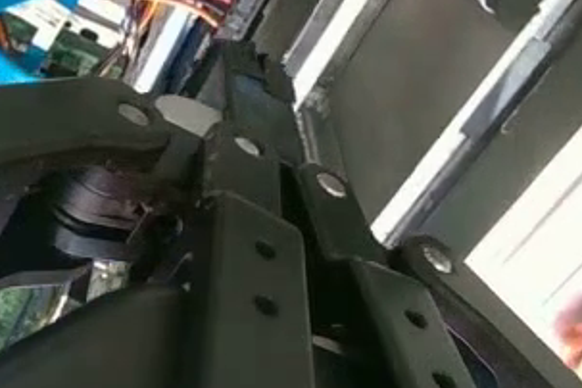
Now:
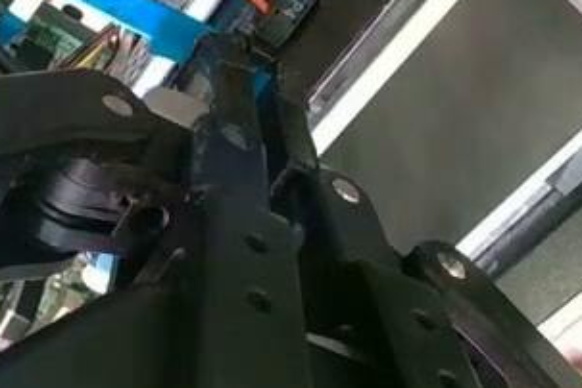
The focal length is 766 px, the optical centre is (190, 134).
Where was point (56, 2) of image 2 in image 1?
[74, 28]
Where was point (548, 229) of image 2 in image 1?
[466, 169]
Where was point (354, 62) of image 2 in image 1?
[298, 54]
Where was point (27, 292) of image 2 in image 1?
[77, 280]
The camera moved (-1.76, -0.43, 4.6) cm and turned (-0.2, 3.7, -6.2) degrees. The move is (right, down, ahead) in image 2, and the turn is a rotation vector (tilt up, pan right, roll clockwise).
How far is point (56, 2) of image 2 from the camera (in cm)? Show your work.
Match in image 1: (74, 28)
Lens distortion: small
Corrected for the turn = (74, 28) rotated by (0.2, -3.7, 6.2) degrees = (35, 9)
Parallax in x = 35 - 56 = -21 px
Pixels from centre = 35 - 190 = -155 px
Depth = (focal length * move right - pixels from centre * move ahead) / parallax = (766 * (-1.76) - (-155) * 4.6) / (-21) = (-1348.16 - (-713)) / (-21) = -635.16 / (-21) = 30.2 cm
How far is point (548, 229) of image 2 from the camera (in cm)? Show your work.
Match in image 1: (466, 169)
Lens distortion: small
Corrected for the turn = (466, 169) rotated by (0.2, -3.7, 6.2) degrees = (406, 192)
Parallax in x = 406 - 548 = -142 px
Pixels from centre = 406 - 190 = 216 px
Depth = (focal length * move right - pixels from centre * move ahead) / parallax = (766 * (-1.76) - 216 * 4.6) / (-142) = (-1348.16 - 993.6) / (-142) = -2341.76 / (-142) = 16.5 cm
